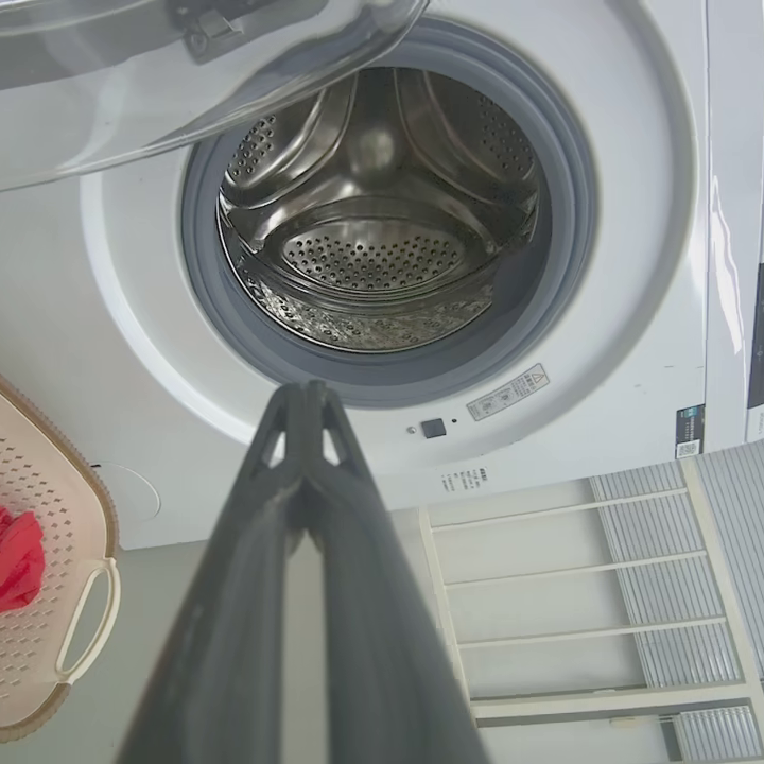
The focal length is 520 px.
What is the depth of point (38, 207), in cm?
44.5
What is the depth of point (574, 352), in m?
0.47
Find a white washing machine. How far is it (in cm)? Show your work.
Position in the image: (593, 378)
Endpoints: (349, 93), (425, 502)
Size in the image = √((425 - 349)² + (502 - 93)²) = 416 px
Actual size ≈ 40.6 cm
Distance from the camera = focal length · actual size / size in the image = 520 · 40.6 / 416 = 50.8 cm
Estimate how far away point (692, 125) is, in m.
0.35
